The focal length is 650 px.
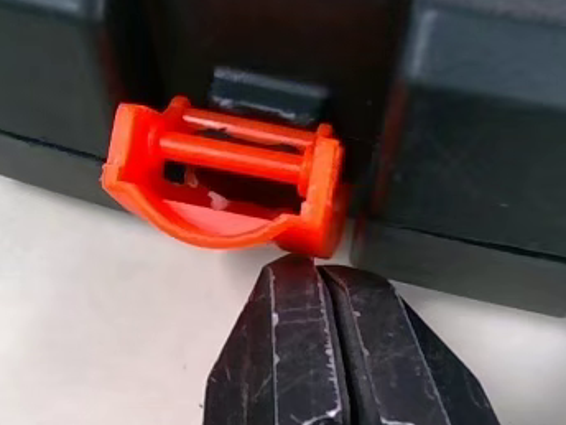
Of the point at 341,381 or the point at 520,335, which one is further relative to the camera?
the point at 520,335

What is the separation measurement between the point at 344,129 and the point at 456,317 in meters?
0.042

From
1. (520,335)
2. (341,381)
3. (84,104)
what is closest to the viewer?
(341,381)

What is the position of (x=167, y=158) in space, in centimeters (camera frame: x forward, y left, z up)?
(7.9, 1.4, 0.6)

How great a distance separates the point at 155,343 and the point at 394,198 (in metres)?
0.049

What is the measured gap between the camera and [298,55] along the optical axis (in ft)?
0.257

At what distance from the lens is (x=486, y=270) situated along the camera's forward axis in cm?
9.1

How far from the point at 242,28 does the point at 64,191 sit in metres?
0.058

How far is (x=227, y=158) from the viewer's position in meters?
0.077

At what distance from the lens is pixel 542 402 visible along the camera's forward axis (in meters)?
0.101

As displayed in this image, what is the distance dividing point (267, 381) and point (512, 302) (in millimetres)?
52

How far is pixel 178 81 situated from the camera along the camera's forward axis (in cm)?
8.8

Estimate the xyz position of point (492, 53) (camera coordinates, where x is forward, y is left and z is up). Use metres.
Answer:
(0.064, -0.020, 0.015)

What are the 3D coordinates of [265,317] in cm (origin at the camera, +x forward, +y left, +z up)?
(7.6, 0.2, -1.2)

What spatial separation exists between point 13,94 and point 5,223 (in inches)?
1.56

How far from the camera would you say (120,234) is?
11.9 cm

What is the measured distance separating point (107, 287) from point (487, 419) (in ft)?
0.239

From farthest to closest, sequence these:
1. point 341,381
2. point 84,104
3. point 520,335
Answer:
1. point 520,335
2. point 84,104
3. point 341,381

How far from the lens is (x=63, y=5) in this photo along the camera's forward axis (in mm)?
70

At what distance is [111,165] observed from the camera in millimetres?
74

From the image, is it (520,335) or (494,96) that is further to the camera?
(520,335)

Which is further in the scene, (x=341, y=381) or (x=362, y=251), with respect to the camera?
(x=362, y=251)

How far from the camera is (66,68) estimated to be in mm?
79
